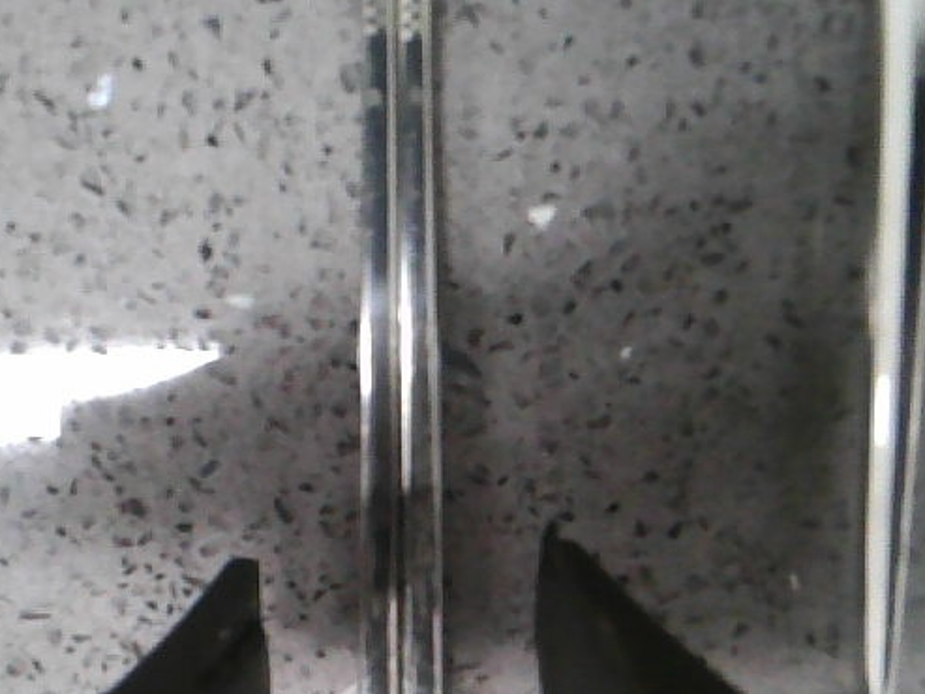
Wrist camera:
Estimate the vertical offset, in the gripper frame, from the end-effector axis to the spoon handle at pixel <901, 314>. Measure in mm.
up 34
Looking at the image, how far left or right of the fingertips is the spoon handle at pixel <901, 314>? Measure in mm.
right 65
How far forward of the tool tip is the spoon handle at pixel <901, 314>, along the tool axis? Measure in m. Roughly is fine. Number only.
0.02
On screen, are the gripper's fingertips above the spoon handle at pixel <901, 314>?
no
